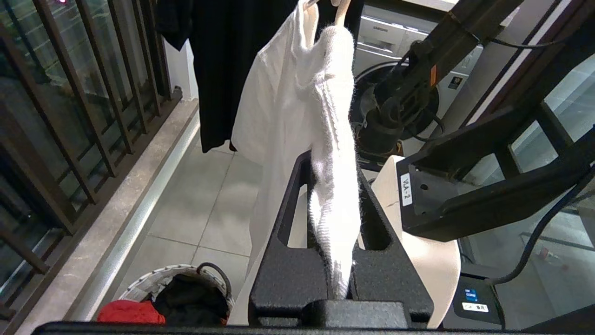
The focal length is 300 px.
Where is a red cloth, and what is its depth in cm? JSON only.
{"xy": [122, 311], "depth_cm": 80.4}
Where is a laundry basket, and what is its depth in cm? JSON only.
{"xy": [151, 283], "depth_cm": 92.9}
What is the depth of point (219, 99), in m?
0.899
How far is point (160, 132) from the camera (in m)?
1.359
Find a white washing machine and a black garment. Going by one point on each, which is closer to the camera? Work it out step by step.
White washing machine: pixel (391, 29), depth ≈ 126.6 cm
Black garment: pixel (191, 303), depth ≈ 90.3 cm
Depths: 90.3 < 126.6
Closer to the camera: black garment
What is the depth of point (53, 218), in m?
0.911
